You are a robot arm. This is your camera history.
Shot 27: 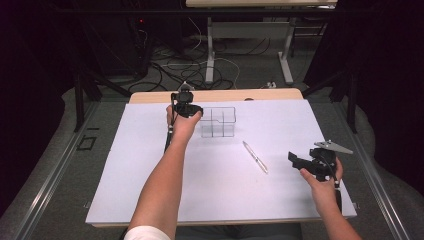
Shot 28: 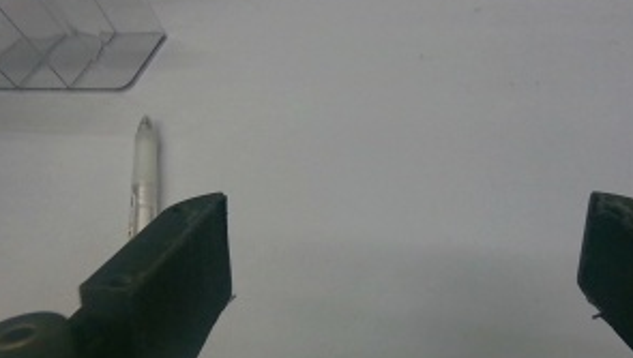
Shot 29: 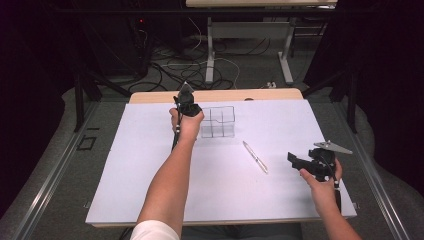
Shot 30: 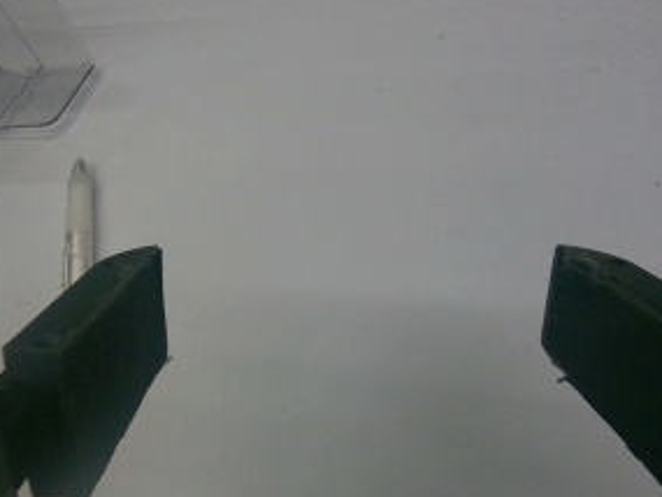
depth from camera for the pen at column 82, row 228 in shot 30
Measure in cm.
Roughly 21.6 cm.
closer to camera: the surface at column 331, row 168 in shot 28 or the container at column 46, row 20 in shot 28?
The surface at column 331, row 168 in shot 28.
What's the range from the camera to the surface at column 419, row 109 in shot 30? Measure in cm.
Roughly 24.0 cm.
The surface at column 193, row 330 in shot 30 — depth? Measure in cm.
Roughly 18.7 cm.
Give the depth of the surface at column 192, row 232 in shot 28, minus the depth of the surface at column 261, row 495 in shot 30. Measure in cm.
-6.9 cm.
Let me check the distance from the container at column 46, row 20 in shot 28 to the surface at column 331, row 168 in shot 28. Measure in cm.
Roughly 18.4 cm.
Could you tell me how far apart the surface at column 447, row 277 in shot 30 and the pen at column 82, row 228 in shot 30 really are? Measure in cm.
Roughly 15.5 cm.
